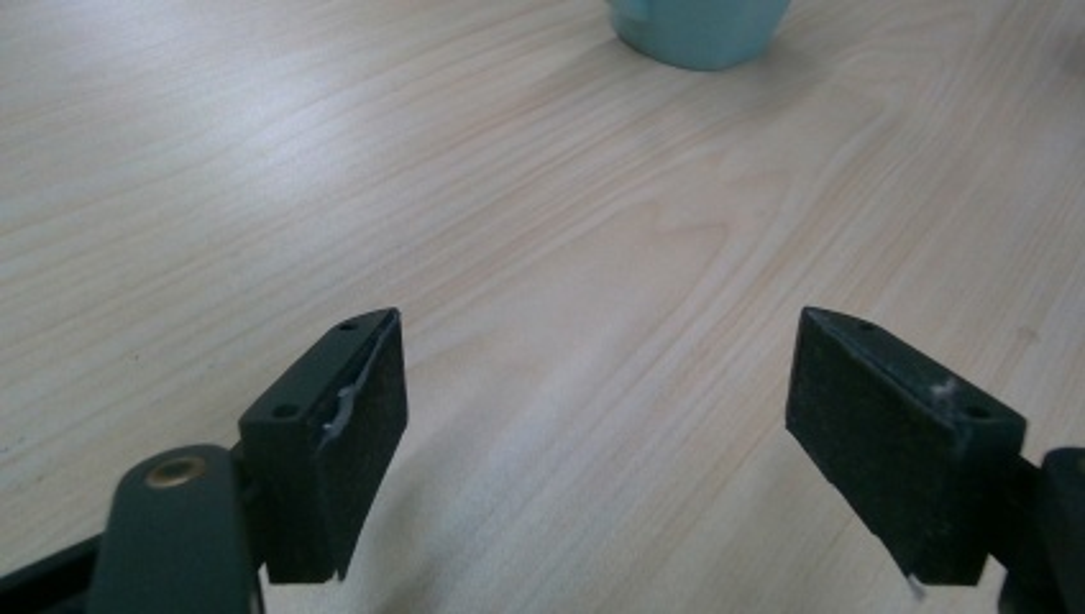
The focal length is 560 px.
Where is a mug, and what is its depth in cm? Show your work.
Pixel: (702, 34)
Opposite edges: (620, 35), (771, 35)
Span in the image = 771 − 620 = 151 px
True span ≈ 6.2 cm
Distance from the camera = focal length × true span ÷ span in the image = 560 × 6.2 ÷ 151 = 23.0 cm
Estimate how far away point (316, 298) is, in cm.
14.5
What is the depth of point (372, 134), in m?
0.184
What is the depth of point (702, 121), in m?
0.208
